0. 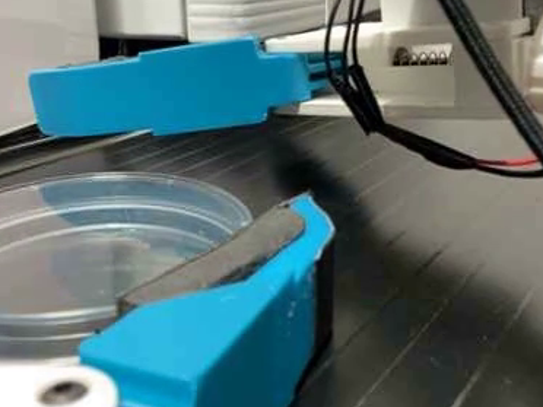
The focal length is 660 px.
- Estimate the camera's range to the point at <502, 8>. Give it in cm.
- 19.7 cm.
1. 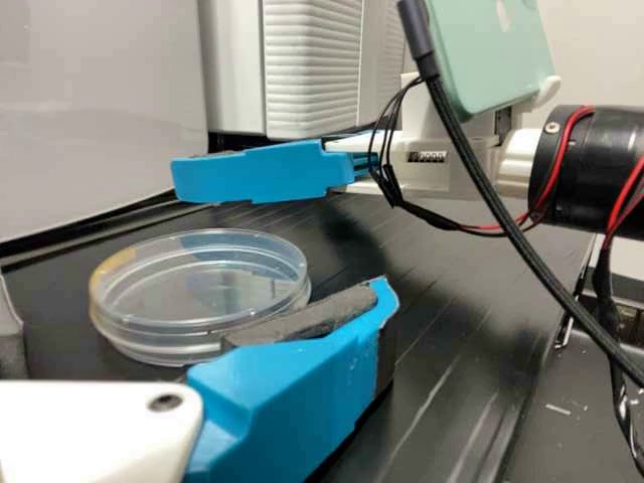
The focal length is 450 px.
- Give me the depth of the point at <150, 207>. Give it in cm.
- 35.1 cm.
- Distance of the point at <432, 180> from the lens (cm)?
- 23.4 cm.
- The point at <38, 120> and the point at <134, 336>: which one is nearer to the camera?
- The point at <134, 336>.
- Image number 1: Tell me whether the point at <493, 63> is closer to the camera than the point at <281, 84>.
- Yep.
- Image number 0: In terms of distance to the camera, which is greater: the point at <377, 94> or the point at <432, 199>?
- The point at <432, 199>.
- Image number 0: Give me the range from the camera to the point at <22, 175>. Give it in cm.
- 30.2 cm.
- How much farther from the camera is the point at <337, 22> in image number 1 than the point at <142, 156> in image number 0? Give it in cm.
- 10.0 cm.
